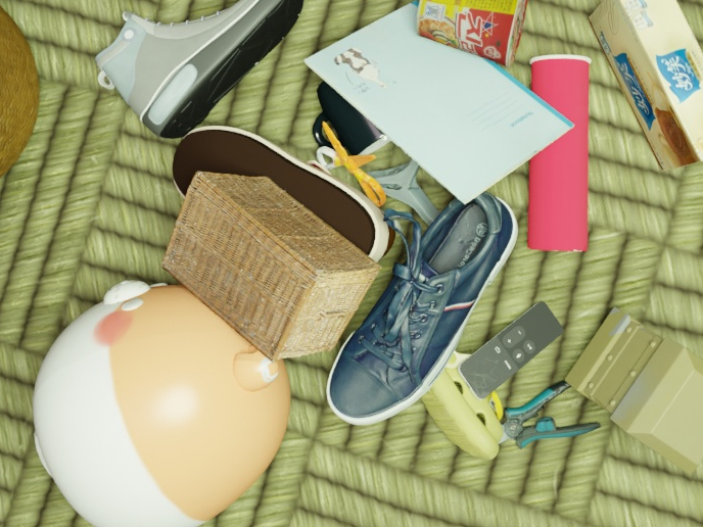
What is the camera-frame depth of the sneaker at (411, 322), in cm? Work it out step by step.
Opposite edges: (486, 192), (352, 424)
Real span parallel to the image plane ≈ 28.3 cm
Span in pixels = √((486 − 352)² + (424 − 192)²) = 268 px
Focal length ≈ 940 px
Distance = focal length × real span / span in pixels = 940 × 28.3 / 268 = 99.3 cm
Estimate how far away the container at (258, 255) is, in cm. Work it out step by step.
Opposite edges: (185, 195), (348, 323)
Real span parallel to the image plane ≈ 21.4 cm
Span in pixels = √((348 − 185)² + (323 − 195)²) = 207 px
Distance = focal length × real span / span in pixels = 940 × 21.4 / 207 = 97.2 cm
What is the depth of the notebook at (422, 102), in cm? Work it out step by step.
Opposite edges: (357, 30), (516, 170)
Real span parallel to the image plane ≈ 23.5 cm
Span in pixels = √((516 − 357)² + (170 − 30)²) = 212 px
Distance = focal length × real span / span in pixels = 940 × 23.5 / 212 = 104.2 cm
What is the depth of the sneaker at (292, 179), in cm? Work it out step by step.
Opposite edges: (174, 153), (388, 226)
Real span parallel to the image plane ≈ 26.5 cm
Span in pixels = √((388 − 174)² + (226 − 153)²) = 226 px
Distance = focal length × real span / span in pixels = 940 × 26.5 / 226 = 110.2 cm
